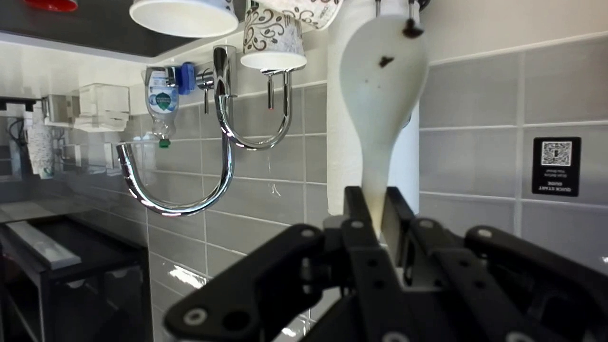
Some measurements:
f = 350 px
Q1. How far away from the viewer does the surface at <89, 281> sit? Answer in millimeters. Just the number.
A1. 1320

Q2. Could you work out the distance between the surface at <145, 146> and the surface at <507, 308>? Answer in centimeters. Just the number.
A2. 140

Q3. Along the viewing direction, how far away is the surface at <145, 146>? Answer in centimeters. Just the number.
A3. 131

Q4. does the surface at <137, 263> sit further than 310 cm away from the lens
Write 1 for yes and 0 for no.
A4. 0

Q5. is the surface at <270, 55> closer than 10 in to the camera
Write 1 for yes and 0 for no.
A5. 0

